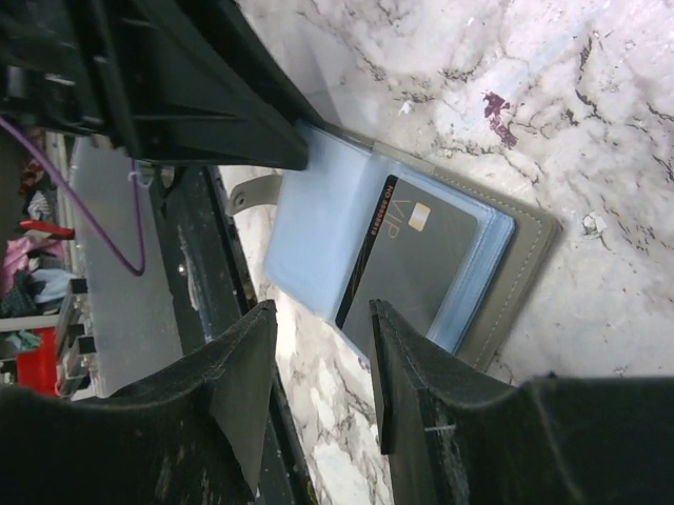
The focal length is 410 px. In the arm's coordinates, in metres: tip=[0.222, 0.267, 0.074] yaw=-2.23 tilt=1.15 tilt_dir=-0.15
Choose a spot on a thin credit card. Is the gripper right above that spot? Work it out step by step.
Thin credit card: pixel (417, 242)
Going straight down, the gripper lands at: (415, 301)
Offset right in the image: about 0.002 m
Offset up in the image: about 0.027 m
Image right, in the arm's axes = (cos(yaw), sin(yaw)) = (cos(-2.23), sin(-2.23)) = (-0.612, -0.790)
Image up, in the arm's axes = (-sin(yaw), cos(yaw)) = (0.790, -0.612)
Move = offset right * image right + offset up * image up = 0.002 * (-0.612, -0.790) + 0.027 * (0.790, -0.612) = (0.020, -0.018) m
New position = tip + move = (0.222, 0.267) + (0.020, -0.018) = (0.242, 0.249) m
Distance to move = sqrt(0.020^2 + (-0.018)^2) = 0.027 m
Lined up (within 0.02 m)? 0.027 >= 0.02, so no
